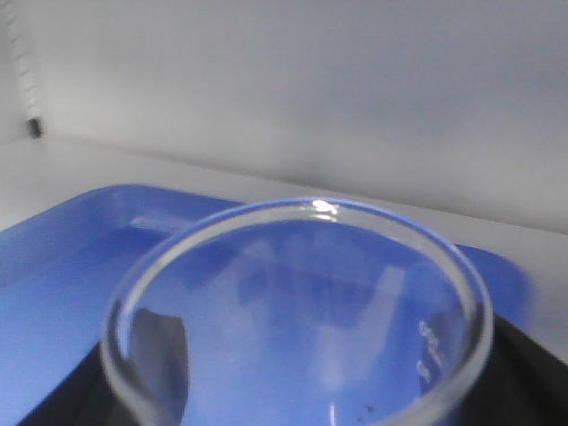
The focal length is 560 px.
Input: Depth of the spot at (15, 265) from the viewer?
a) 23.5 centimetres
b) 37.2 centimetres
Output: b) 37.2 centimetres
Input: depth of the spot at (434, 386)
a) 18.1 centimetres
b) 9.3 centimetres
Output: b) 9.3 centimetres
Input: From the camera's point of view, is the spot at (452, 324) or the spot at (516, 220) farther away?
a) the spot at (452, 324)
b) the spot at (516, 220)
Output: b) the spot at (516, 220)
